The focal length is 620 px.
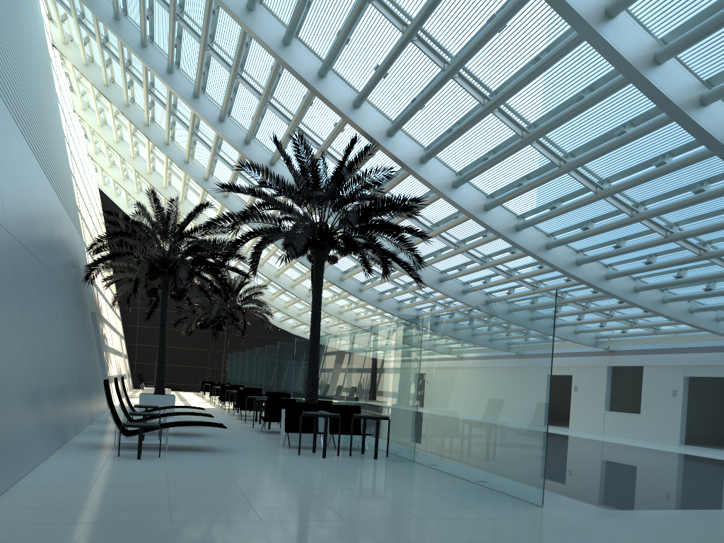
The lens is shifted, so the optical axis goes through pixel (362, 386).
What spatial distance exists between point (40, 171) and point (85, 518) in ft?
35.5

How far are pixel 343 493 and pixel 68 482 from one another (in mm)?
3205

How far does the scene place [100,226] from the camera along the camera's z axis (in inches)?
1365

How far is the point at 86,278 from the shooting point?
17270 millimetres

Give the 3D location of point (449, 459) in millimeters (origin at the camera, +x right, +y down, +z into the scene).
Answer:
(1398, 1180, 9871)

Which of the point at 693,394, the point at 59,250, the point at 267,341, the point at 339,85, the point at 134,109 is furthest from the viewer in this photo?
the point at 267,341

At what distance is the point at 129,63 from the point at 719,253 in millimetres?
18933

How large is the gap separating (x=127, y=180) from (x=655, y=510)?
3435 centimetres

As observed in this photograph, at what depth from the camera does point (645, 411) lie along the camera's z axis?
21.8 metres

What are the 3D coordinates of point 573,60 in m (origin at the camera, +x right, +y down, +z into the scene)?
(11.65, -17.92, 33.92)

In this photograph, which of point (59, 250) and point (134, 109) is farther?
point (134, 109)

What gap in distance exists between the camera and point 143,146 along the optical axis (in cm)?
2657

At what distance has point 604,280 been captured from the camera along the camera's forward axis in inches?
623

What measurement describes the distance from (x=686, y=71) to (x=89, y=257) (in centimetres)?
2038

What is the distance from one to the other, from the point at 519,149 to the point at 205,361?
111 feet

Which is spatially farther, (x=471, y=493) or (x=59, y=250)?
(x=59, y=250)

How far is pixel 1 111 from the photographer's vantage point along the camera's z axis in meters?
9.95

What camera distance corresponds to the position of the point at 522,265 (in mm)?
18018

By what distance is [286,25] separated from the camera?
13.2m

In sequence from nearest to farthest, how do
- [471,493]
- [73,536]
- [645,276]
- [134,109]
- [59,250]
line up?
[73,536] < [471,493] < [59,250] < [645,276] < [134,109]

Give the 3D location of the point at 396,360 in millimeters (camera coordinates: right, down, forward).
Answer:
(627, -465, 11042)

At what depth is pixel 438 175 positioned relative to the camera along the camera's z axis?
46.9 feet

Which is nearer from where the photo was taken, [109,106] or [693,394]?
[693,394]
